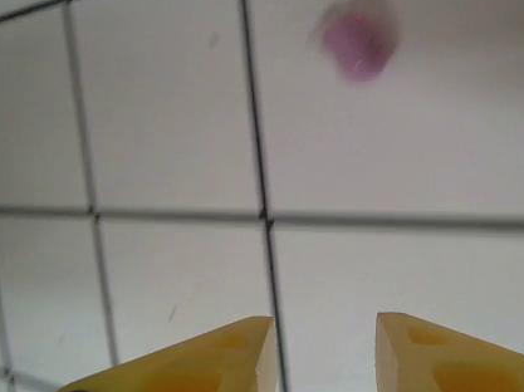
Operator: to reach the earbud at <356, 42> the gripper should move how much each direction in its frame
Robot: 1.0 cm right, 3.8 cm up, 7.7 cm forward
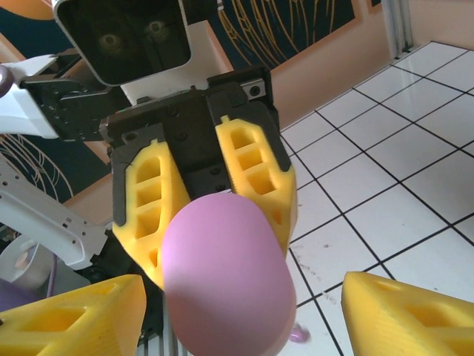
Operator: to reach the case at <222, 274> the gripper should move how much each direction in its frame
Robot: 0.6 cm left, 0.8 cm up, 0.2 cm back
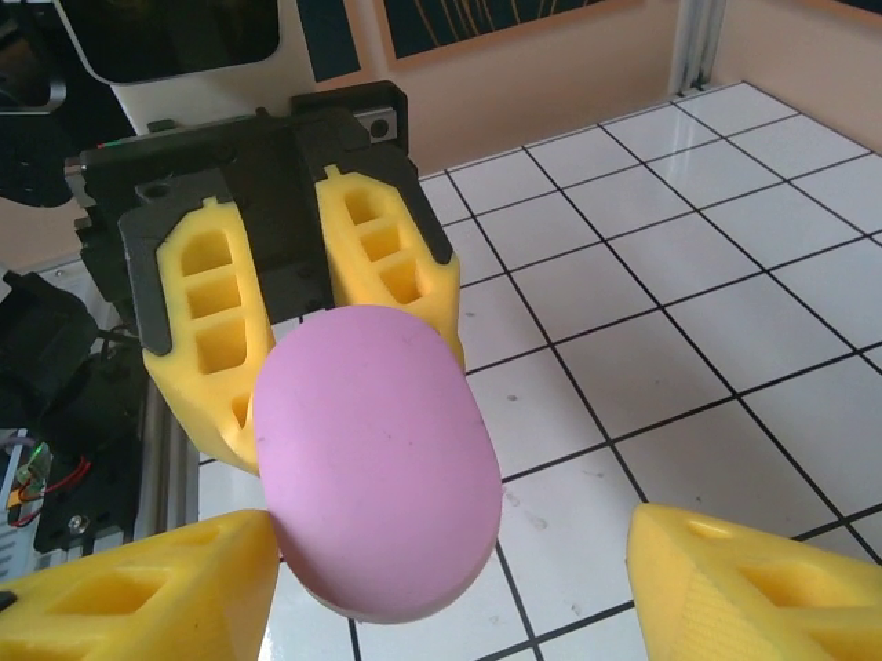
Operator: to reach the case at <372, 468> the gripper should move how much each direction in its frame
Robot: 1.3 cm left, 1.4 cm up, 0.1 cm forward
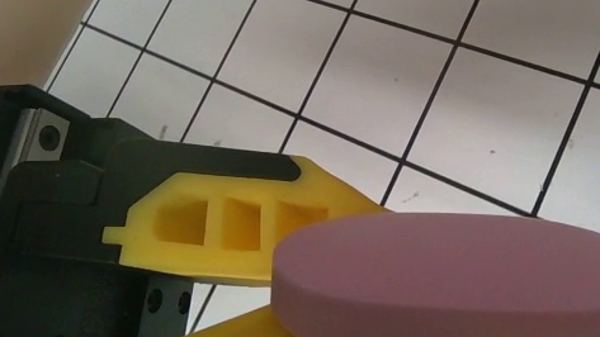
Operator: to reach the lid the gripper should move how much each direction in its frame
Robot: 1.1 cm right, 2.2 cm up, 1.6 cm back
